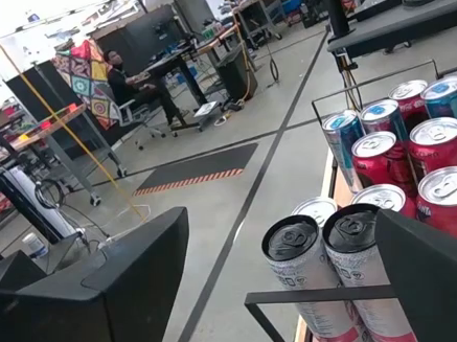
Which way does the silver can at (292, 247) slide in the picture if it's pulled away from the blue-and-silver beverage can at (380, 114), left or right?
Left
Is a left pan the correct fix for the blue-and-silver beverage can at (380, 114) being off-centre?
No
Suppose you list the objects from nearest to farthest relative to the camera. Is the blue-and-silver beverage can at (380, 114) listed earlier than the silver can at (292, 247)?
No
